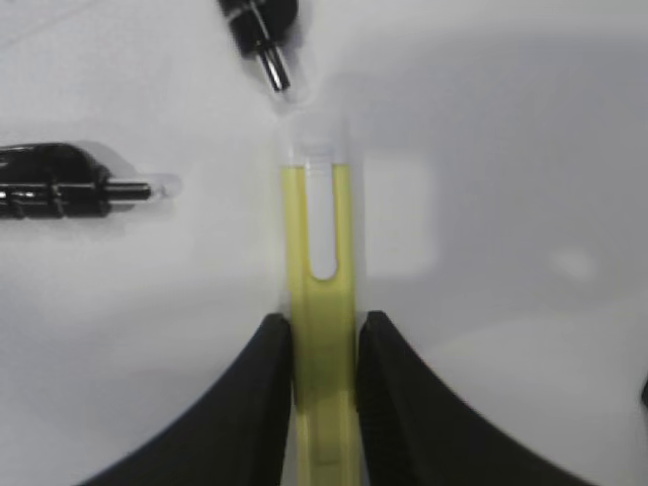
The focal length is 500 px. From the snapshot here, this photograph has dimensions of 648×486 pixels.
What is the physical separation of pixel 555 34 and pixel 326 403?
10.4 cm

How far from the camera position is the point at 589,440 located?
0.452ft

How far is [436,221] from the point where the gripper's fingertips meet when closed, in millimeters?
39

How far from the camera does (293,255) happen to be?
11.4cm

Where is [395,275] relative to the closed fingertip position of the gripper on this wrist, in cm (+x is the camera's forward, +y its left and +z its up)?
(0.3, -1.8, 1.3)

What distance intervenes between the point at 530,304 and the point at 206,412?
3.51 inches

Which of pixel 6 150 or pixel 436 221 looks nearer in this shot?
pixel 6 150

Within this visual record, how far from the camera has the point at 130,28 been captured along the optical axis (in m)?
0.108

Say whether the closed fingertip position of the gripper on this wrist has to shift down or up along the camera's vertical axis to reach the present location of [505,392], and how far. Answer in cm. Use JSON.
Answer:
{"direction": "down", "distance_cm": 1.9}

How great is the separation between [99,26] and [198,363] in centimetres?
7.9

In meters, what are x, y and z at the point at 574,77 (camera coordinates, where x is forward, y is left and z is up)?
(0.122, -0.061, 0.036)

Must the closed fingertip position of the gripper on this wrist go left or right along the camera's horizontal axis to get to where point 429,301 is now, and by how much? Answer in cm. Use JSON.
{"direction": "right", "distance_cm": 2.7}

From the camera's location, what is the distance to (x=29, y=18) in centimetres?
10.5

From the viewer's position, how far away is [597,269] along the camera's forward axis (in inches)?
5.14

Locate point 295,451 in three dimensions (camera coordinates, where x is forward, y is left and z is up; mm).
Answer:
(128, 8, -58)

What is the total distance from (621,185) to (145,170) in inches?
4.61

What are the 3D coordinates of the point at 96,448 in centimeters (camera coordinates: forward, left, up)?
(12.1, 5.5, -5.4)

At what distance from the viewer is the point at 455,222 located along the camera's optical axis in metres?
0.124

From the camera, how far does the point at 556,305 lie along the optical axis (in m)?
0.131

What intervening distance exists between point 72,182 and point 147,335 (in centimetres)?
3.9

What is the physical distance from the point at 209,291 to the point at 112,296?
0.071 ft

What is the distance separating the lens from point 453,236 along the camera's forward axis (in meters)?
0.124

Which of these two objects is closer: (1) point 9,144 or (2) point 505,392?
(1) point 9,144

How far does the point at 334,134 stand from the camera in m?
0.116

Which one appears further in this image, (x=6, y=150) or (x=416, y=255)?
(x=416, y=255)
